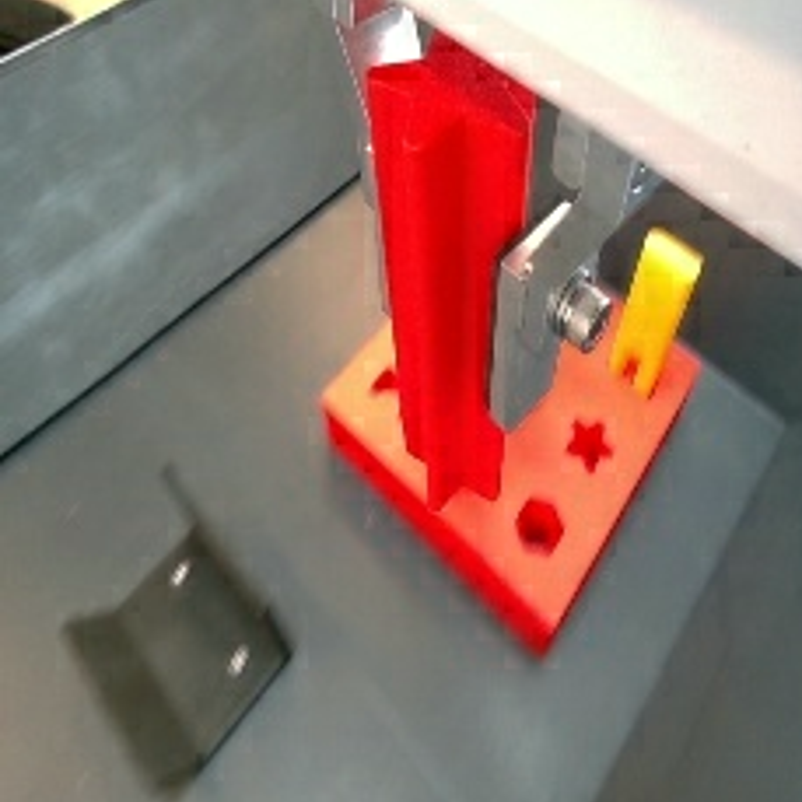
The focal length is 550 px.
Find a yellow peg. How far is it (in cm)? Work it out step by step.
Location: (667, 271)
Opposite edges: (627, 305), (677, 322)
Apparent span = √((677 - 627)² + (322 - 305)²) = 53 px
True span ≈ 3.7 cm
Distance from the camera = focal length × true span / apparent span = 550 × 3.7 / 53 = 38.4 cm
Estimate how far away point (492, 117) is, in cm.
9.7
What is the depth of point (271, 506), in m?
0.462
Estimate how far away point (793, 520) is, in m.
0.421
